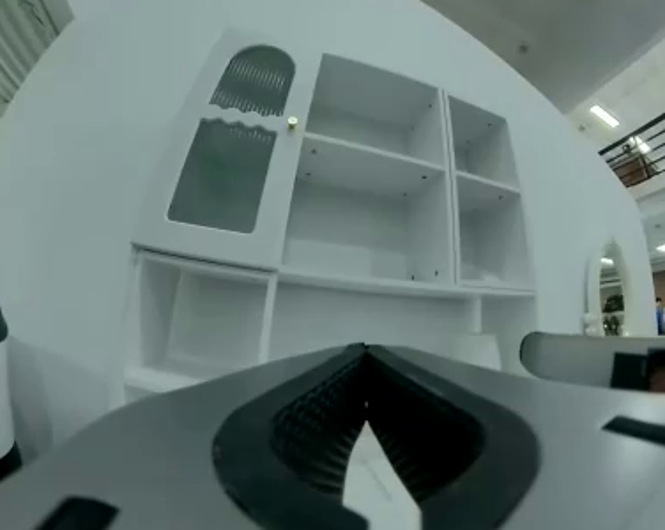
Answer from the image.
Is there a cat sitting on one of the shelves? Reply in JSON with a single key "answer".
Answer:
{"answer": "no"}
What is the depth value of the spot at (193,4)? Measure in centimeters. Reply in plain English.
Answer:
Looks like 86.2 cm.
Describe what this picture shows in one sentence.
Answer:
A wide-angle view past a dark gripper shows a white wall unit with open, empty shelves and one glass-paned door, in a bright indoor space.
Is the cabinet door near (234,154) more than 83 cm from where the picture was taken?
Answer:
no
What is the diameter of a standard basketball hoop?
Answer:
A standard basketball hoop is 18 inches, or about 46 centimetres, across on the inside.
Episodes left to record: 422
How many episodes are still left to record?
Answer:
There are 422 episodes left to record.
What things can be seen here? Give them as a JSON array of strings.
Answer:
["white shelving unit", "cabinet door with glass panes", "door knob", "white wall", "arched mirror", "ceiling light", "railing", "black and grey gripper"]
